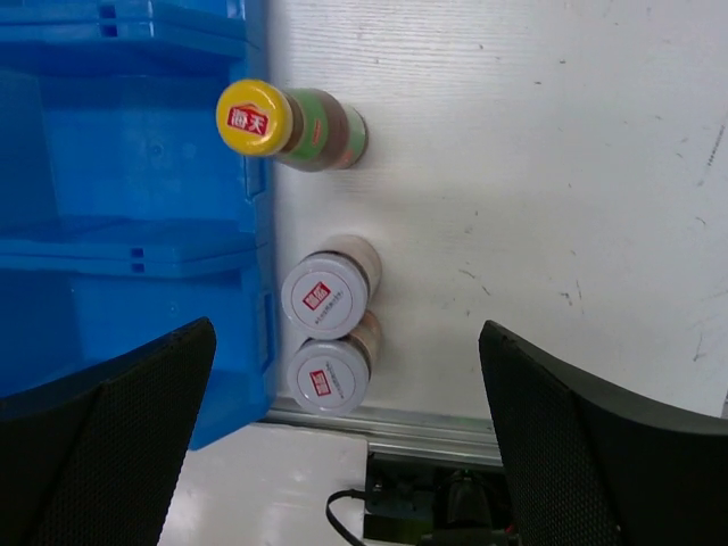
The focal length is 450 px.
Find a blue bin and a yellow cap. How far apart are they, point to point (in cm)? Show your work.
Blue bin: pixel (138, 222), depth ≈ 40.5 cm
Yellow cap: pixel (254, 110), depth ≈ 19.4 cm
Offset across the image ≈ 16.0 cm
Depth offset = 40.5 - 19.4 = 21.1 cm
Distance = √(offset across the image² + depth offset²) = √(16.0² + 21.1²) = 26.5 cm
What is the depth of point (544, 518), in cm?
9.6
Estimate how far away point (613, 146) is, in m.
0.345
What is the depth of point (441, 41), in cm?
34.4
